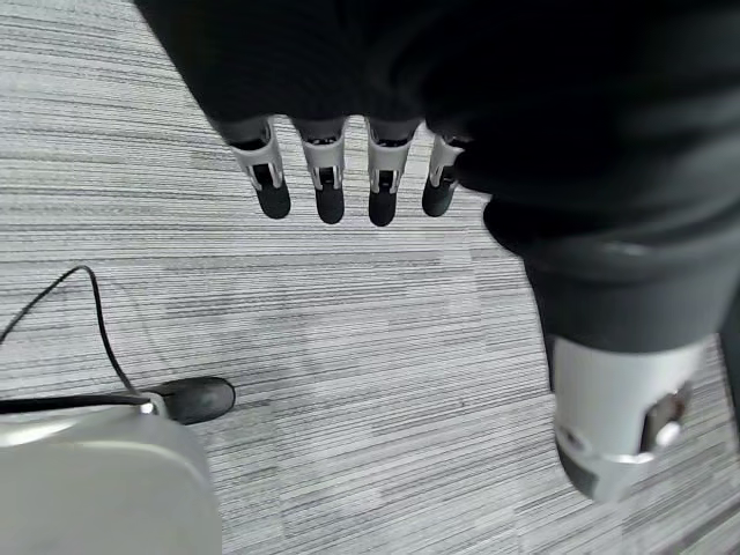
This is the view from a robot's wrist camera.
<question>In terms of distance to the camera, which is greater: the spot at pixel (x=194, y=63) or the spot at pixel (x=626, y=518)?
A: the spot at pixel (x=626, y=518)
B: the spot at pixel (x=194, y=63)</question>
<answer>A</answer>
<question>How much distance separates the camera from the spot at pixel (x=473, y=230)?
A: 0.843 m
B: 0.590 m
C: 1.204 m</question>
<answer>A</answer>
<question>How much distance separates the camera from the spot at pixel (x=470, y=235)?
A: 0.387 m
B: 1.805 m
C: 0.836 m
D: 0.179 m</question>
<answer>C</answer>
